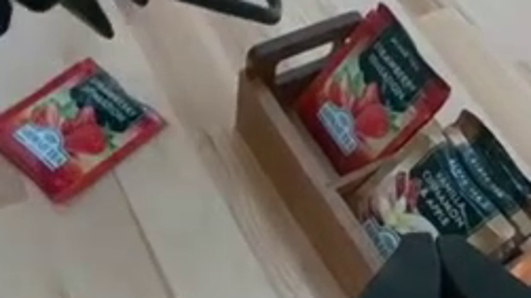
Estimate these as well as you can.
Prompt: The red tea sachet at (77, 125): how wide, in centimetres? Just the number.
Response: 7.0

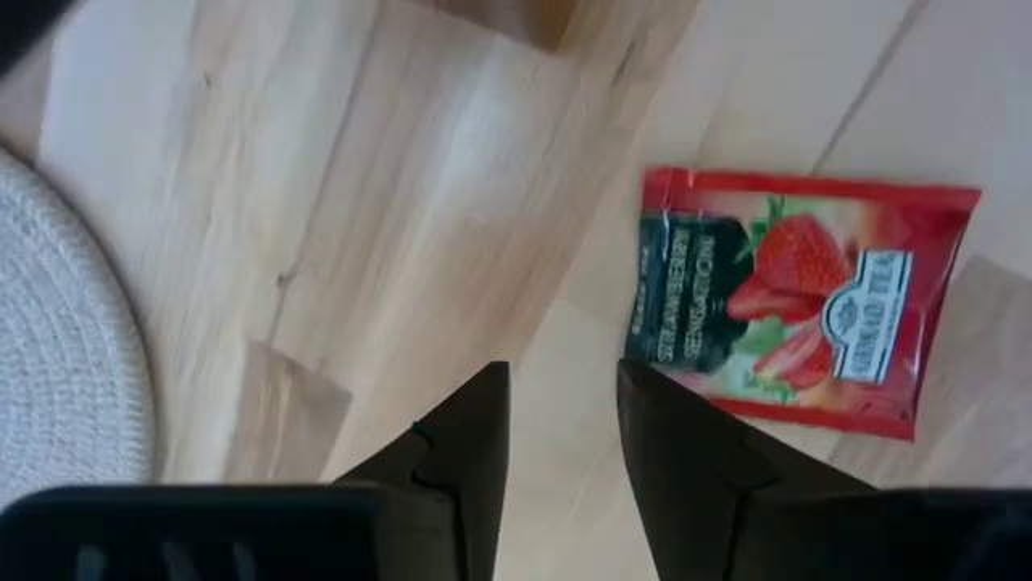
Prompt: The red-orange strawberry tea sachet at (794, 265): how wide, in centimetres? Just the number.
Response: 7.3

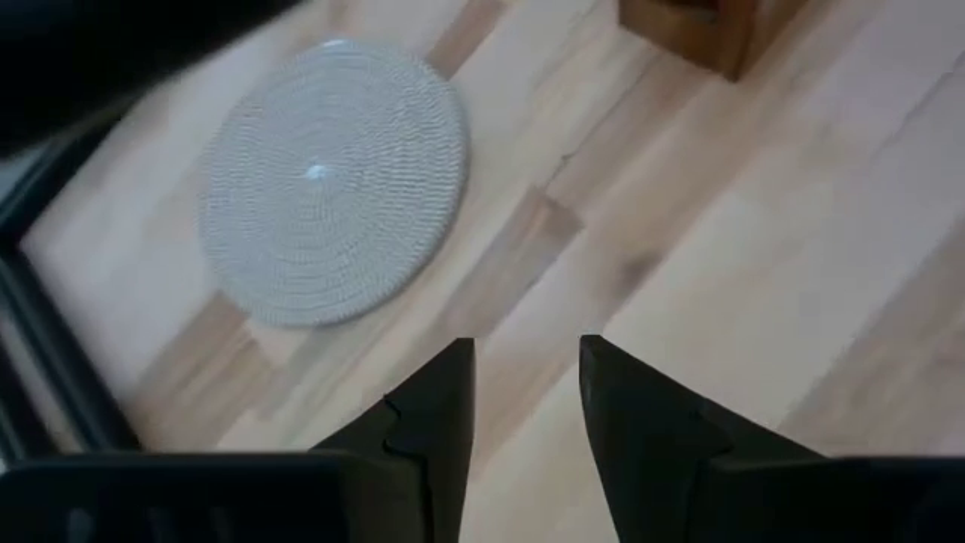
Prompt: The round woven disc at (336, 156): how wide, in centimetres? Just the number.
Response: 19.7

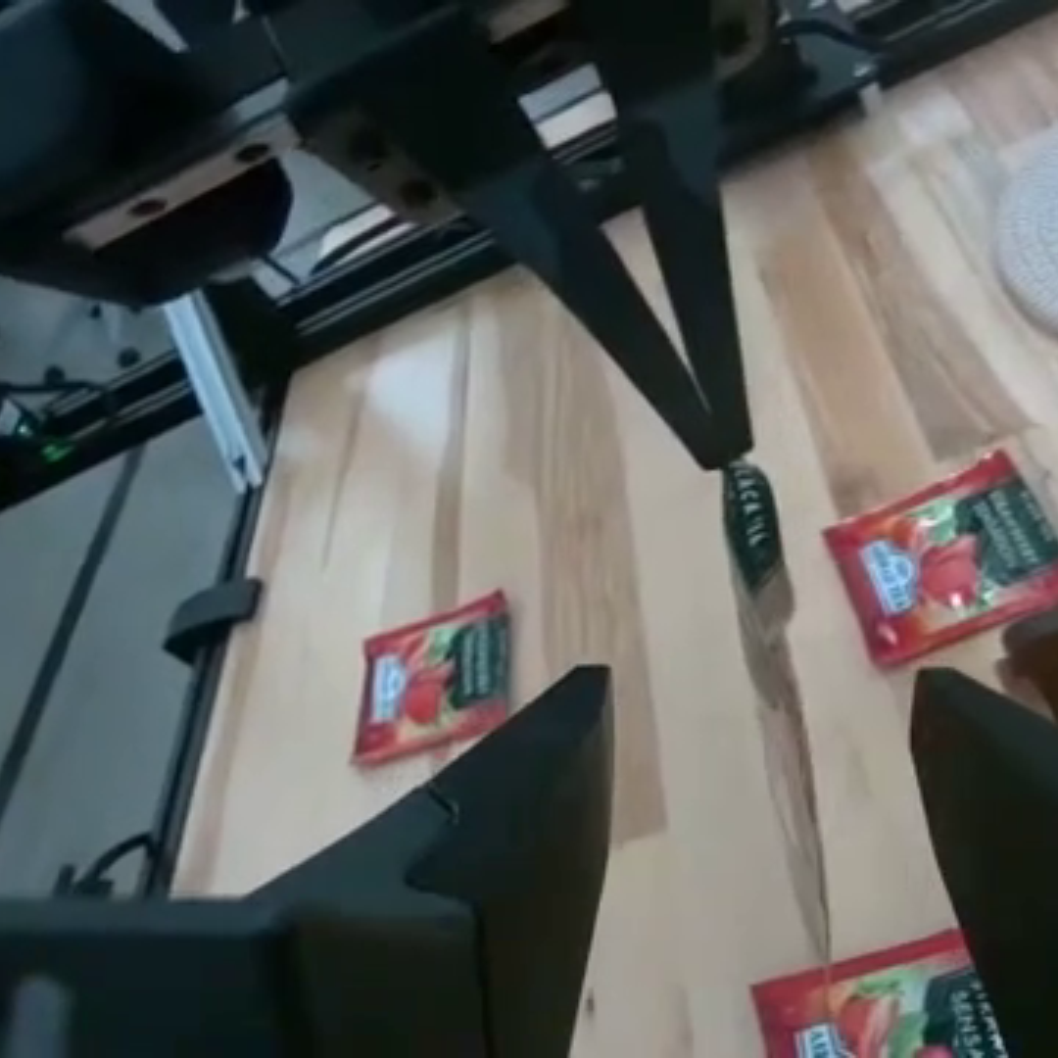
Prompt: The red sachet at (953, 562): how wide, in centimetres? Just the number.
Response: 7.3

